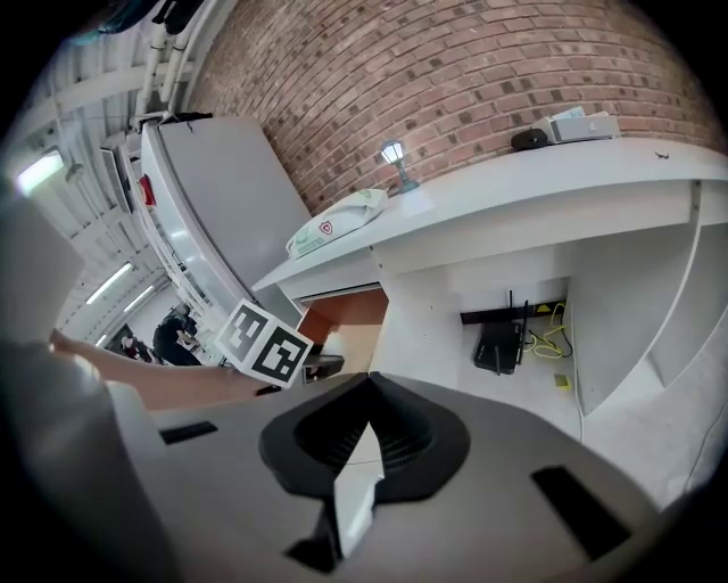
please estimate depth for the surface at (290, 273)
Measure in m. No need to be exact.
~0.27 m

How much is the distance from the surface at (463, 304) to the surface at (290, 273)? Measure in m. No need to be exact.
~0.81 m

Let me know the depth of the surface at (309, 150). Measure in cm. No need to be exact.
~68 cm

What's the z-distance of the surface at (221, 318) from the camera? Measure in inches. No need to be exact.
~33 in

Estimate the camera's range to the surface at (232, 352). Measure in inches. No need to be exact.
~6 in

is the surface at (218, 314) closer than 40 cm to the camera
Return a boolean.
false

